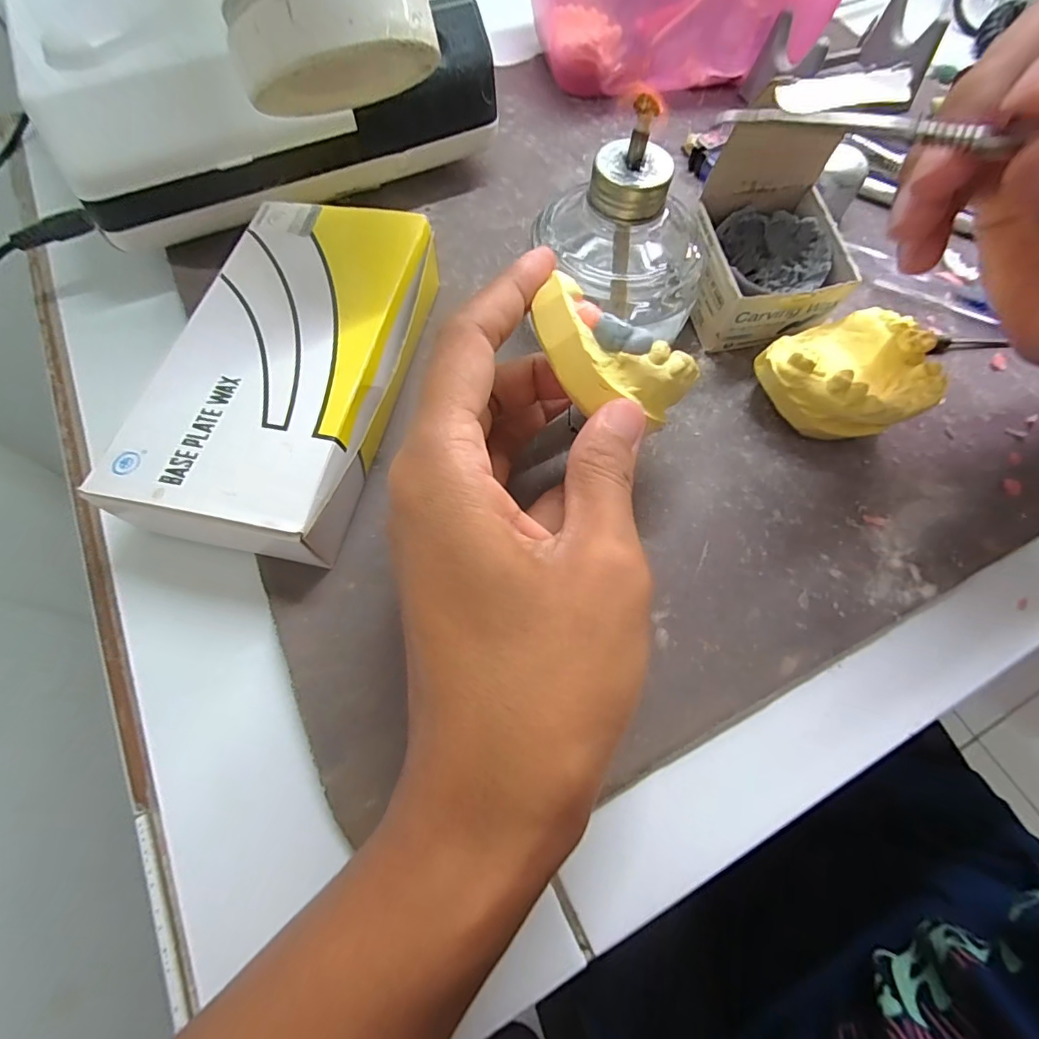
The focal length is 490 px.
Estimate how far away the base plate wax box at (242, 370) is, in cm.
19.8
